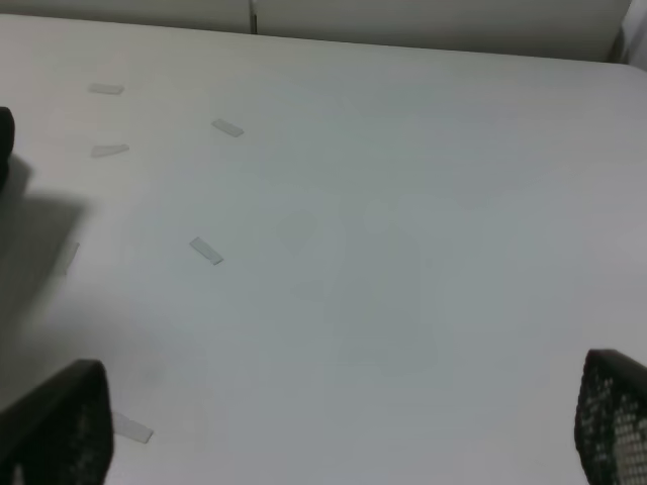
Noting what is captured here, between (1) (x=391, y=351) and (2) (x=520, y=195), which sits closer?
(1) (x=391, y=351)

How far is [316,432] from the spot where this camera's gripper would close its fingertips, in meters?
0.264

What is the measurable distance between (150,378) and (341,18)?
460 millimetres

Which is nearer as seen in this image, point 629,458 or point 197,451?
point 629,458

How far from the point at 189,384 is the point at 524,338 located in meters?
0.226

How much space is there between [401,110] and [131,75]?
0.269m

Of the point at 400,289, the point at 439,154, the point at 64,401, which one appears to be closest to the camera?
the point at 64,401

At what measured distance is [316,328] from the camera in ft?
1.391

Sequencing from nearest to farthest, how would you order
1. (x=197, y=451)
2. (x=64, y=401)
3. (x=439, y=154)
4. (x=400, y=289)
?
(x=64, y=401) → (x=197, y=451) → (x=400, y=289) → (x=439, y=154)

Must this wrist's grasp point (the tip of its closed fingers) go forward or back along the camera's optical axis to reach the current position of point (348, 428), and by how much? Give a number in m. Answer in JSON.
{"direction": "forward", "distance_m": 0.252}

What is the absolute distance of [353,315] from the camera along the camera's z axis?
433 mm

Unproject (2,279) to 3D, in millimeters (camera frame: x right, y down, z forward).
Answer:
(-228, 26, 439)

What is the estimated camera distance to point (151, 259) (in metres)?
0.460

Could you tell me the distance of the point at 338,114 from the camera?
0.595 m

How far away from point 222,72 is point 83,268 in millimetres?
272

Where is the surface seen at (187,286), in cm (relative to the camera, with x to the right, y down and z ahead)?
(-10.0, 3.1, 44.4)

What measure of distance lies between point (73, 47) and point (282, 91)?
0.224 m

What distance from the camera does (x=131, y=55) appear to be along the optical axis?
0.638 metres

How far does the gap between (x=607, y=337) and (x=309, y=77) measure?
1.233 feet

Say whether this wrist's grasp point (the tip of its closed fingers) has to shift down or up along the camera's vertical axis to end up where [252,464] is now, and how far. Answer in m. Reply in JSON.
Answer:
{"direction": "down", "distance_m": 0.097}

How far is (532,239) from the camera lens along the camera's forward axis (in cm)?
49.5

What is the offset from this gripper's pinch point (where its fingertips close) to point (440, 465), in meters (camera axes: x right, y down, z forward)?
(0.064, 0.099, 0.240)

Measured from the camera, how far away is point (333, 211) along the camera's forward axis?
50.6 cm

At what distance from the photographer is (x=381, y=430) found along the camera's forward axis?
0.373 metres

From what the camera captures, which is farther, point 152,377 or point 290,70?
point 290,70

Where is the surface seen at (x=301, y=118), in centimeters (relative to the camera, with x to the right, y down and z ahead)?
(-2.3, -11.9, 58.8)

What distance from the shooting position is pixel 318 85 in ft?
2.054
